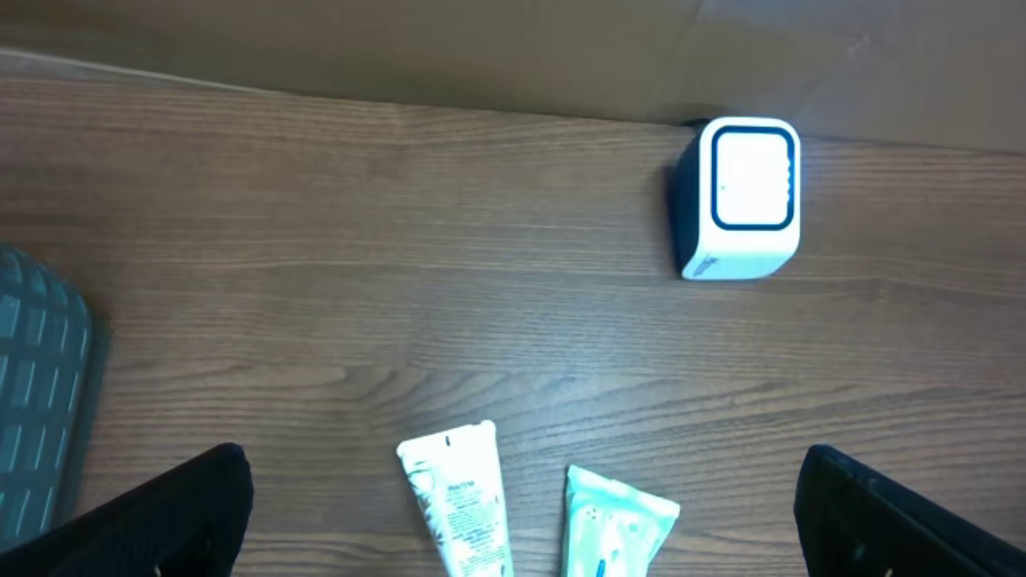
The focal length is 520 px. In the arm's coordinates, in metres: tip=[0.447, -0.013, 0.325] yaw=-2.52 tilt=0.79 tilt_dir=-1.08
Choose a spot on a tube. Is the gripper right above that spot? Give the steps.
Tube: at (451, 459)
Spot straight below the gripper: (459, 467)
Gap right in the image ≈ -0.006 m
Gap up in the image ≈ 0.005 m
Image right, in the arm's axes = (cos(yaw), sin(yaw)) = (cos(-2.52), sin(-2.52)) = (-0.813, -0.582)
Image up, in the arm's axes = (-sin(yaw), cos(yaw)) = (0.582, -0.813)
Move = gap right × image right + gap up × image up = -0.006 × (-0.813, -0.582) + 0.005 × (0.582, -0.813) = (0.008, -0.001) m
Target = tip + move = (0.447, -0.013) + (0.008, -0.001) = (0.455, -0.014) m
Length of the move = √(0.008² + (-0.001)²) = 0.008 m
Lined up (within 0.02 m)? 0.008 < 0.02, so yes
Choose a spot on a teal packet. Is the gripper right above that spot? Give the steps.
Teal packet: at (621, 520)
Spot straight below the gripper: (459, 467)
Gap right in the image ≈ 0.122 m
Gap up in the image ≈ -0.037 m
Image right, in the arm's axes = (cos(yaw), sin(yaw)) = (cos(-2.52), sin(-2.52)) = (-0.813, -0.582)
Image up, in the arm's axes = (-sin(yaw), cos(yaw)) = (0.582, -0.813)
Move = gap right × image right + gap up × image up = 0.122 × (-0.813, -0.582) + (-0.037) × (0.582, -0.813) = (-0.121, -0.041) m
Target = tip + move = (0.447, -0.013) + (-0.121, -0.041) = (0.326, -0.054) m
Length of the move = √((-0.121)² + (-0.041)²) = 0.128 m
Lined up (within 0.02 m)? 0.128 ≥ 0.02, so no
